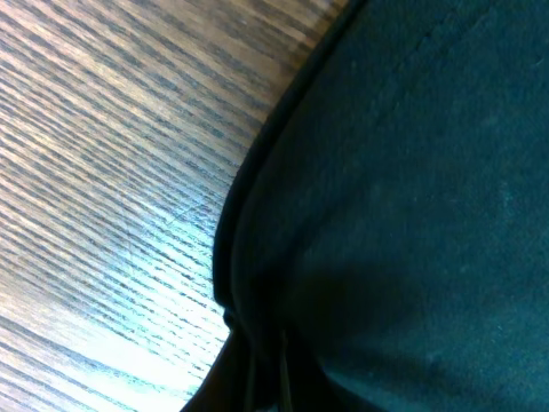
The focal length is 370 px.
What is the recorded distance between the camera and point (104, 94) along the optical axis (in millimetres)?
82

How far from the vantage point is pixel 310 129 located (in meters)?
0.081

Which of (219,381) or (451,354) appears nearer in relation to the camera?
(219,381)

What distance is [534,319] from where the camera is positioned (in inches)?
3.49

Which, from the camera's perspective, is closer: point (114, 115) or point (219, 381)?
point (219, 381)

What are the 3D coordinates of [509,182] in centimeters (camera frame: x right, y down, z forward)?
(5.0, -0.5, 8.0)

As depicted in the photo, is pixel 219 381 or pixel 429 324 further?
pixel 429 324

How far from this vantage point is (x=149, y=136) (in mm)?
84

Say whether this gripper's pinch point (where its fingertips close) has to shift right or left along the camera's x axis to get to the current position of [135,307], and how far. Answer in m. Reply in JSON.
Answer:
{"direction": "left", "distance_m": 0.036}

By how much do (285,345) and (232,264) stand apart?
24mm

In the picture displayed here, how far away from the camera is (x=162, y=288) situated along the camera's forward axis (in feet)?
0.319

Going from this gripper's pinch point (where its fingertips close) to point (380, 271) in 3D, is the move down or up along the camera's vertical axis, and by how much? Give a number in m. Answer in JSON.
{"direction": "up", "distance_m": 0.018}

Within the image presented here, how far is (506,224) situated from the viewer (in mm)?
82

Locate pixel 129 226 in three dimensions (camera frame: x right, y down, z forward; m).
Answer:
(-0.036, 0.005, 0.092)

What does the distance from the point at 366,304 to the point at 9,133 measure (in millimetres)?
96

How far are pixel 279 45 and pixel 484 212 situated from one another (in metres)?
0.057

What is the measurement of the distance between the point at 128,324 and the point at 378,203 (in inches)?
2.93

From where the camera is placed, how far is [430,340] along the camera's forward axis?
0.303 ft

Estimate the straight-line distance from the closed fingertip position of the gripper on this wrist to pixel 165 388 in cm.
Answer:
3.8

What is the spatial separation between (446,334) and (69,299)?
10.0 cm

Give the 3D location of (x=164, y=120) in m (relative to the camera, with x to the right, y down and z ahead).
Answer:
(-0.025, -0.019, 0.083)

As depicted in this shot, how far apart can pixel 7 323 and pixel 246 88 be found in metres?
0.099

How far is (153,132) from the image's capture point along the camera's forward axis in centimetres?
8.4

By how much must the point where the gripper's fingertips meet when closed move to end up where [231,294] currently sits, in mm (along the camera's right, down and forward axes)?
(-9, -11, 0)

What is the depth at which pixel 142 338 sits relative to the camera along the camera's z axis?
103 mm
